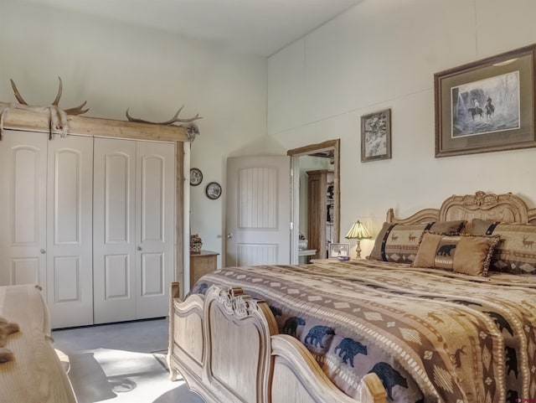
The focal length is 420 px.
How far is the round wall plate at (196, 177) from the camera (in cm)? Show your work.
Opposite edges: (195, 167), (195, 186)
Physical size ≈ 25.0 cm
Size in the image = 186 - 167 = 19 px
Depth = focal length · physical size / size in the image = 420 · 25.0 / 19 = 552.6 cm
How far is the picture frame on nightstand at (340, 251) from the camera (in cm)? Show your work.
Opposite edges: (328, 250), (349, 250)
Physical size ≈ 21.7 cm
Size in the image = 349 - 328 = 21 px
Depth = focal length · physical size / size in the image = 420 · 21.7 / 21 = 434.0 cm
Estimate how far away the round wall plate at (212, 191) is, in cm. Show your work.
Opposite edges: (213, 181), (213, 200)
Physical size ≈ 24.8 cm
Size in the image = 200 - 181 = 19 px
Depth = focal length · physical size / size in the image = 420 · 24.8 / 19 = 548.2 cm
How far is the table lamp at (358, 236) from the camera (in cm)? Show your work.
Opposite edges: (359, 219), (357, 258)
Physical size ≈ 38.0 cm
Size in the image = √((359 - 357)² + (258 - 219)²) = 39 px
Depth = focal length · physical size / size in the image = 420 · 38.0 / 39 = 409.2 cm
